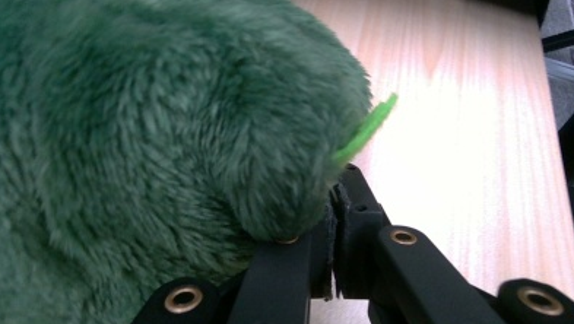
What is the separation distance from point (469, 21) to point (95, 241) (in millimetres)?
216

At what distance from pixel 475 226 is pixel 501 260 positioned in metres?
0.015

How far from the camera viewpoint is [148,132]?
68mm

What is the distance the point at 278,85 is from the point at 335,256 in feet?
0.146

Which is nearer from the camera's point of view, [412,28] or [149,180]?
[149,180]

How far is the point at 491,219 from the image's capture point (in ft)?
0.420

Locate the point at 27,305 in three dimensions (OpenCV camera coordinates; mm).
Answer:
(-57, 32, 71)

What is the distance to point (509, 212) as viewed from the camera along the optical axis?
0.131 m

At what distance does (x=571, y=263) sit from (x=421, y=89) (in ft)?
0.318

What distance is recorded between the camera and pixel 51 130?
0.230ft

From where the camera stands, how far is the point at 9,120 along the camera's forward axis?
0.070 m

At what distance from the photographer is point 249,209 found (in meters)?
0.068

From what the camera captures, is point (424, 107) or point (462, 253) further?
point (424, 107)

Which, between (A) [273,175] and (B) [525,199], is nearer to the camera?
(A) [273,175]

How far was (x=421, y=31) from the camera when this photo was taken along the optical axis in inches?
6.94

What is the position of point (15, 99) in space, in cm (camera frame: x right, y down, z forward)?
(-5.9, -1.3, 7.0)

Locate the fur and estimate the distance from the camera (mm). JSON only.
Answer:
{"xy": [133, 137], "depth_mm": 68}

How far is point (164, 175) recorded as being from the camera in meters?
0.069
